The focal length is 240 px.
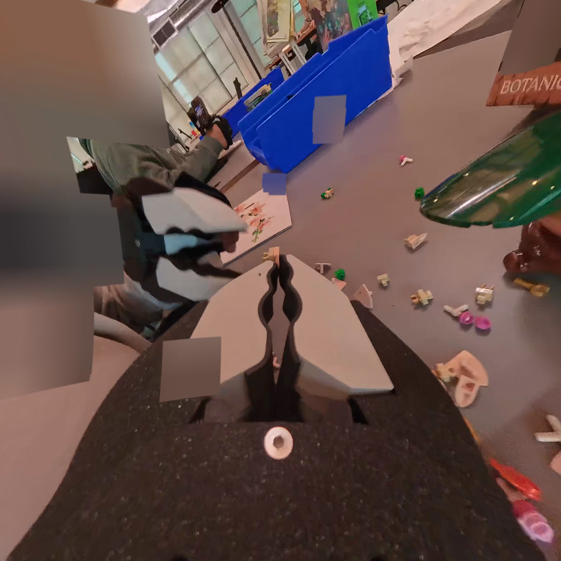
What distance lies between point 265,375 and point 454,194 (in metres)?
0.084

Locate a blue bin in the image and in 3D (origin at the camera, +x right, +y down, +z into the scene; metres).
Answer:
[295,117], at (0.027, -0.296, 0.428)

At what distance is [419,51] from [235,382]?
2.350 ft

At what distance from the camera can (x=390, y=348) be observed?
7.5 cm

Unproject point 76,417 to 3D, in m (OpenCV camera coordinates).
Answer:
(-0.151, 0.102, 0.174)

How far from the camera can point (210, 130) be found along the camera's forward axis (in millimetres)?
920

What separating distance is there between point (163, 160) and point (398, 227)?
36.41 inches

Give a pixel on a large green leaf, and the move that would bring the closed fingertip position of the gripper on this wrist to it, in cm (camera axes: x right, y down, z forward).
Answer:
(491,194), offset (6.4, -1.5, -7.4)

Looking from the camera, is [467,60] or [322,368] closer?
[322,368]

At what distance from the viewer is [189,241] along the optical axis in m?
0.203

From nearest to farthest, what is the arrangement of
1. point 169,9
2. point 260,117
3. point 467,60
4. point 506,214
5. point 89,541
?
1. point 89,541
2. point 506,214
3. point 467,60
4. point 260,117
5. point 169,9

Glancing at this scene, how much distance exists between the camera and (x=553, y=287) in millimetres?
134

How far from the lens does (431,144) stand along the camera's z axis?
0.917ft

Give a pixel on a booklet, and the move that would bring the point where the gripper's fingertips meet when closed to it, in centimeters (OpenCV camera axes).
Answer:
(264, 221), offset (-2.6, -9.0, 25.9)

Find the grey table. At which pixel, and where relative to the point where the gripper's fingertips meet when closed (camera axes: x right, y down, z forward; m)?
(379, 212), offset (0.109, -0.063, 0.112)

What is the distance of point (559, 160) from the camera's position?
0.215ft

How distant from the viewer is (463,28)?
1.450 ft

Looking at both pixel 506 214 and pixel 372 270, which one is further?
pixel 372 270

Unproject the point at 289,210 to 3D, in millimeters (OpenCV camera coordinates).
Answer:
(14, -111, 376)

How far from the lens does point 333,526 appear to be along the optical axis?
0.039 m

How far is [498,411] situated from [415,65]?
620mm
